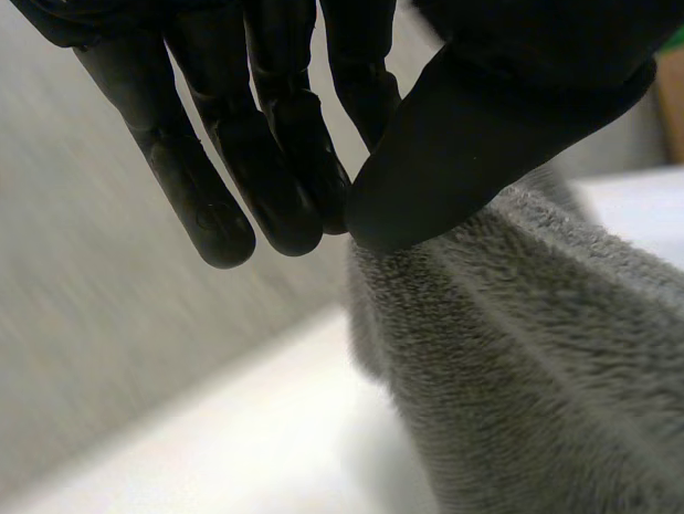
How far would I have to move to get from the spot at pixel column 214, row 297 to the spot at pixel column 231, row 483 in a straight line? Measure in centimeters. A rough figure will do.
Straight-line distance, the spot at pixel column 214, row 297 to the spot at pixel column 231, row 483: 31 cm.

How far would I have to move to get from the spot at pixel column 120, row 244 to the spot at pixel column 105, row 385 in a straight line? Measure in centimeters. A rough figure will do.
Straight-line distance, the spot at pixel column 120, row 244 to the spot at pixel column 105, row 385: 20 cm.

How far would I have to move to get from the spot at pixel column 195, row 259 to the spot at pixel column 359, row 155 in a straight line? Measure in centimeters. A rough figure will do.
Straight-line distance, the spot at pixel column 195, row 259 to the spot at pixel column 359, row 155: 34 cm.

